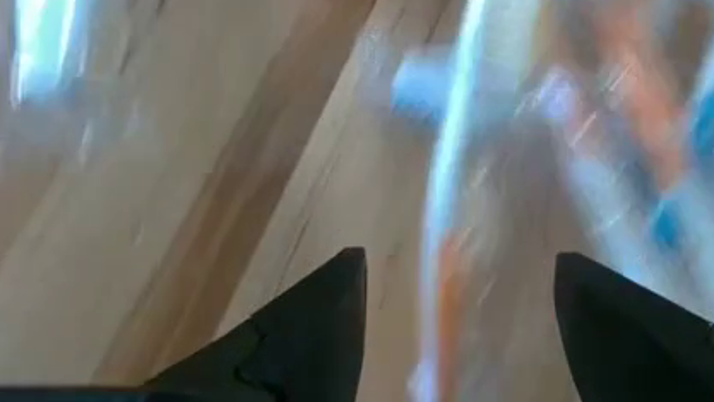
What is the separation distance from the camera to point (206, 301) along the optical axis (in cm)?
12.6

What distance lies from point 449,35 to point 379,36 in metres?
0.020

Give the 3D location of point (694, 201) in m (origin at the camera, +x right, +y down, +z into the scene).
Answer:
(0.085, 0.000, 0.132)

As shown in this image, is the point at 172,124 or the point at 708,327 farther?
the point at 172,124

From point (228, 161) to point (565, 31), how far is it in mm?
89

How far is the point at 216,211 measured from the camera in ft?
0.425

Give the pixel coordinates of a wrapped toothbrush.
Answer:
(454, 230)

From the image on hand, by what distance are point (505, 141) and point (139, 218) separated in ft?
0.300

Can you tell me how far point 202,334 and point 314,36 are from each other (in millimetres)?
76

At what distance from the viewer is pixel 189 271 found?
0.126 m

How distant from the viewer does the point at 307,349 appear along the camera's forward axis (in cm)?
6.7

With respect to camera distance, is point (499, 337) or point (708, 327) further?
point (499, 337)

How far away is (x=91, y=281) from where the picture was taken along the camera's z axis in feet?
0.397

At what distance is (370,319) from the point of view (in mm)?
134

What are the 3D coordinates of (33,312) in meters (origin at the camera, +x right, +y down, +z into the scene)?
(-0.065, 0.022, 0.118)

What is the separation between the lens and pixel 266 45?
138 mm

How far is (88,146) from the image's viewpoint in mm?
125

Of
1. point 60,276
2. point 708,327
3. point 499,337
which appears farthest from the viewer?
point 499,337
